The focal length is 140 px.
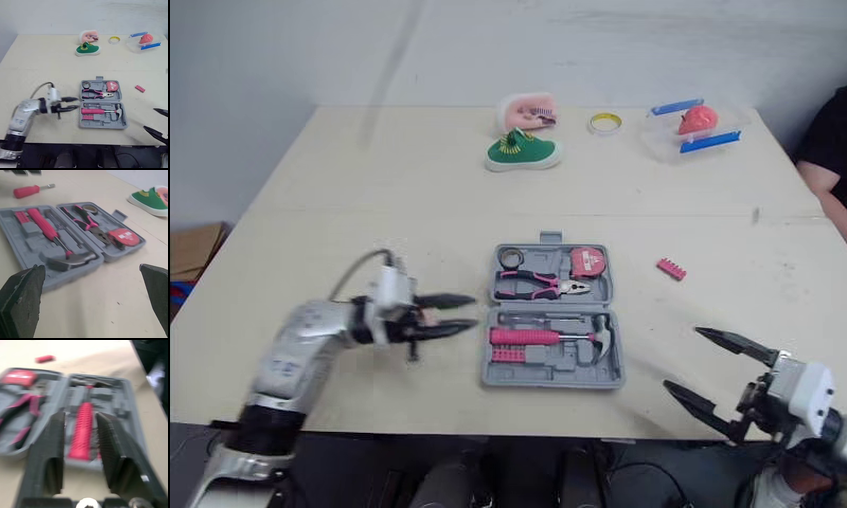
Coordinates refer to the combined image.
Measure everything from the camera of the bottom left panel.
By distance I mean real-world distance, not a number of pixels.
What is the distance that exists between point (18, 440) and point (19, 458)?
20 millimetres

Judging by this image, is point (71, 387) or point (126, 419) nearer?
point (126, 419)

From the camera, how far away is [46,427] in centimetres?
7.2

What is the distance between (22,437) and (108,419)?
0.386 feet

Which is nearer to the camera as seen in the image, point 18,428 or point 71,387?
point 18,428

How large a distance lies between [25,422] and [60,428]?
0.13 meters

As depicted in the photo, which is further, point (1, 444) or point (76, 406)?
point (76, 406)

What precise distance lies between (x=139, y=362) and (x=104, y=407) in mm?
259

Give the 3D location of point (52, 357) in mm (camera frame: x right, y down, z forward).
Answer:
(-90, -189, 380)

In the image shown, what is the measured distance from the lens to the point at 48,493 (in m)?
0.06

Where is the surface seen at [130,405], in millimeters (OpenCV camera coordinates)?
(72, -30, 218)

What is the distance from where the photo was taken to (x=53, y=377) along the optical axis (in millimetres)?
278

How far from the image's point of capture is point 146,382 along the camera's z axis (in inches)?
12.26

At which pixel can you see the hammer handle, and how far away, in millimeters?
[81,429], 169 millimeters

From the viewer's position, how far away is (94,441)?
170 mm

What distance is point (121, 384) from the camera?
27.3 cm

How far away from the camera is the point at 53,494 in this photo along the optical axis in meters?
0.07

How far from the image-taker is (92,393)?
0.775 feet
